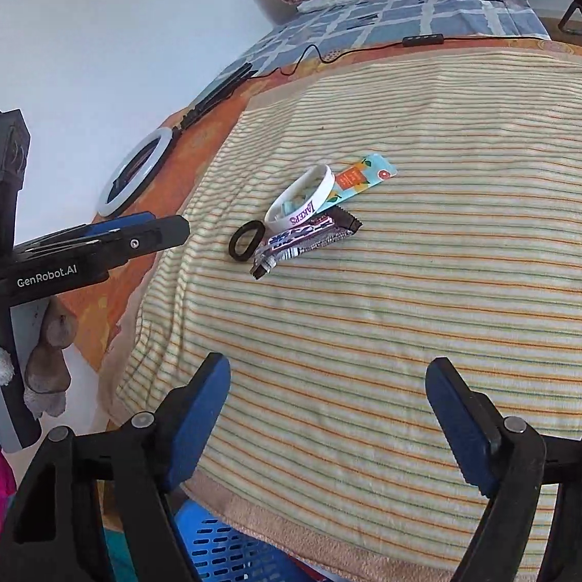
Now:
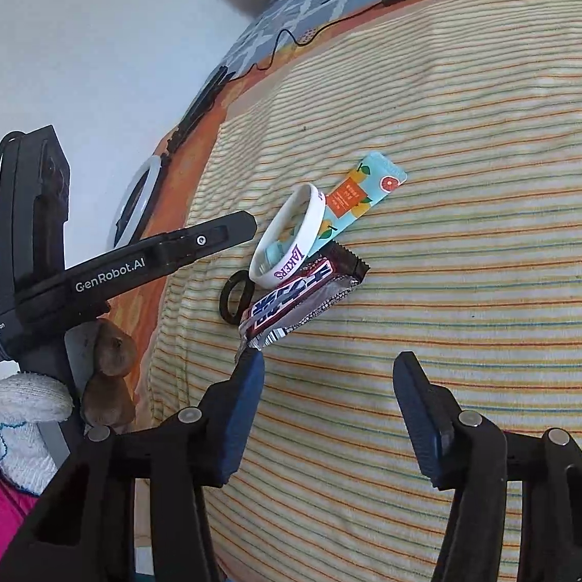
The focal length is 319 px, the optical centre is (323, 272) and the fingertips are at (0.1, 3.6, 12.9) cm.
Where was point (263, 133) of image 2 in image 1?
[285, 125]
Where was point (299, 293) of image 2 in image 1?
[308, 233]
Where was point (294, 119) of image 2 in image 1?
[313, 119]
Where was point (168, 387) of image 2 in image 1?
[163, 312]
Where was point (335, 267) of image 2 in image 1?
[336, 222]
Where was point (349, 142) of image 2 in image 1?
[357, 144]
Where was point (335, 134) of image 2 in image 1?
[347, 136]
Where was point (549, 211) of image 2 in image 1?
[491, 206]
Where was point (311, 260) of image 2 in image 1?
[318, 215]
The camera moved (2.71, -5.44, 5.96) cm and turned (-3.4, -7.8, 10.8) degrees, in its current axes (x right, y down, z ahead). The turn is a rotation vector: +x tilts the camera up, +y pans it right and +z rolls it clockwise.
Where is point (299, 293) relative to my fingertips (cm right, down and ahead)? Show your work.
Match in image 1: (308, 233)
Lens distortion: small
Without the rotation = (308, 233) rotated by (3.4, 7.8, -10.8) degrees = (342, 213)
Disparity in y = 213 − 293 = -80 px
Pixels from centre = 213 − 272 = -59 px
Depth = (focal length × move down − pixels from centre × move ahead) / disparity = (319 × (-5.44) − (-59) × 5.96) / (-80) = (-1735.36 − (-351.64)) / (-80) = -1383.72 / (-80) = 17.3 cm
Right of the camera = (x − centre x) × depth / focal length = (299 − 323) × 17.3 / 319 = -1.3 cm
Down from the camera = (y − centre y) × depth / focal length = (293 − 272) × 17.3 / 319 = 1.1 cm
Offset = (right, down, depth) − fingertips = (-1.3, 1.1, 17.3) − (0.1, 3.6, 12.9) = (-1.4, -2.5, 4.4) cm
If I closed now, would that point be between the fingertips? no
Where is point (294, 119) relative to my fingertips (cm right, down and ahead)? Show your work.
Match in image 1: (313, 119)
Lens distortion: large, but it mostly cancels out here
Without the rotation = (313, 119) rotated by (3.4, 7.8, -10.8) degrees = (325, 96)
Disparity in x = 325 − 294 = 31 px
Pixels from centre = 325 − 323 = 2 px
Depth = (focal length × move right − pixels from centre × move ahead) / disparity = (319 × 2.71 − 2 × 5.96) / 31 = (864.49 − 11.92) / 31 = 852.57 / 31 = 27.5 cm
Right of the camera ≈ -2.8 cm
Down from the camera ≈ -14.4 cm
Offset = (right, down, depth) − fingertips = (-2.8, -14.4, 27.5) − (0.1, 3.6, 12.9) = (-2.9, -18.0, 14.6) cm
If I closed now, would that point be between the fingertips? no
